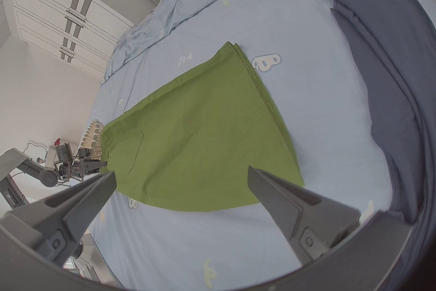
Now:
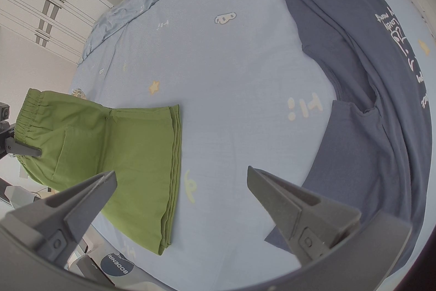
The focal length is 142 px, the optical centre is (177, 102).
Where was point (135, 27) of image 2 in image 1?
[155, 55]
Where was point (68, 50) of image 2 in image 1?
[92, 67]
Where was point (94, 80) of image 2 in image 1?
[114, 110]
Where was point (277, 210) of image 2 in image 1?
on the gripper
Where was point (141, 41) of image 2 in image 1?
[161, 76]
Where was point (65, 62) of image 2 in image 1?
[91, 77]
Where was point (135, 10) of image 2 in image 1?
[155, 34]
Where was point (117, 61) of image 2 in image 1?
[136, 95]
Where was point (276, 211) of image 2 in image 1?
on the gripper
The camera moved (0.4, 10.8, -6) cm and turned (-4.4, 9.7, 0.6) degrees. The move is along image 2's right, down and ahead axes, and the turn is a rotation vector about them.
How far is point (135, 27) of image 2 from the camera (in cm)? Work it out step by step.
Match in image 1: (155, 55)
Lens distortion: too large to triangulate
Depth by eye ≈ 59.2 cm
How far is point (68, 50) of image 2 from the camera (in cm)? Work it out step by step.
Match in image 1: (92, 67)
Lens distortion: too large to triangulate
Depth by eye ≈ 178.9 cm
